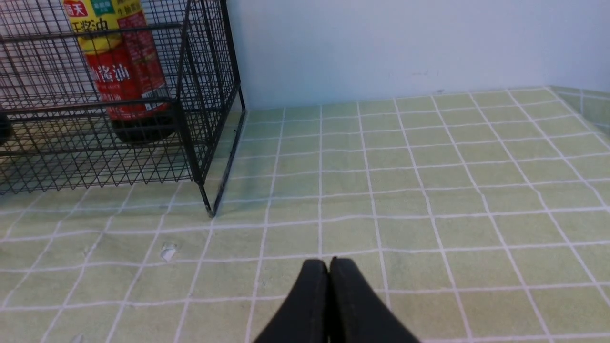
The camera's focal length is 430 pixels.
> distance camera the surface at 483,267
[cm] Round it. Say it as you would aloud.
thirty-three centimetres
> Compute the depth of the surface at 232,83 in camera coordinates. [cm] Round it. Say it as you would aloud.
fifty-four centimetres
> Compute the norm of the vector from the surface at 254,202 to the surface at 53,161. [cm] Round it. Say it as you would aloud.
twenty-seven centimetres
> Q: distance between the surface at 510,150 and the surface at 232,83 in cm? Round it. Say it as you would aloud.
thirty-three centimetres
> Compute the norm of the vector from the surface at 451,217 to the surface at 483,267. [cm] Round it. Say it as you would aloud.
six centimetres
